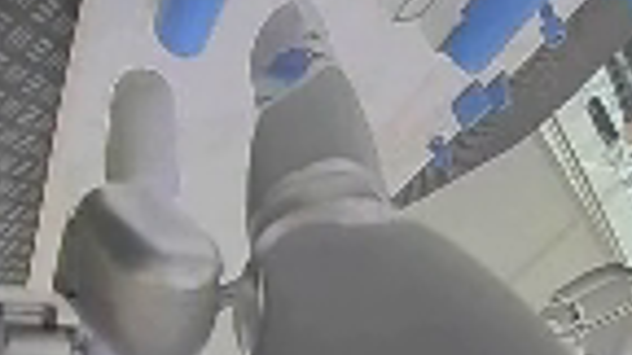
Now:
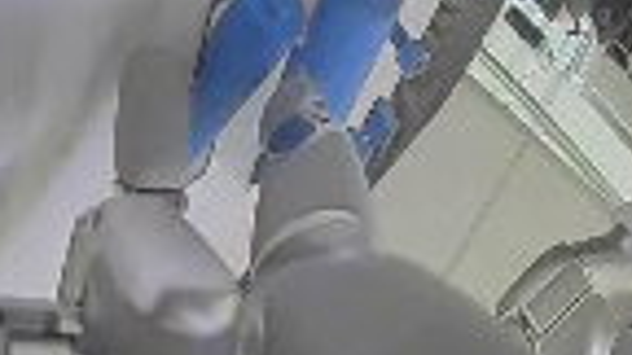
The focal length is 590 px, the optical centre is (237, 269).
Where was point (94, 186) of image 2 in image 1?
out of view
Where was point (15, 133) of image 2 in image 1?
out of view
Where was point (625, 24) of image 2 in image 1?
out of view
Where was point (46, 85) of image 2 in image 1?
out of view
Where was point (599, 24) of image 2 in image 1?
out of view
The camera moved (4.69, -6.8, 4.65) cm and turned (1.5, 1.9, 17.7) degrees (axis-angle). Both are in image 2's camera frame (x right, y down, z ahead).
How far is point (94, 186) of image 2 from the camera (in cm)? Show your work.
Same point in image 1: out of view, so can't triangulate
Estimated depth ≈ 14.5 cm
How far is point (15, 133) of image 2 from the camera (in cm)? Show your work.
Same point in image 1: out of view, so can't triangulate
Estimated depth ≈ 10.9 cm
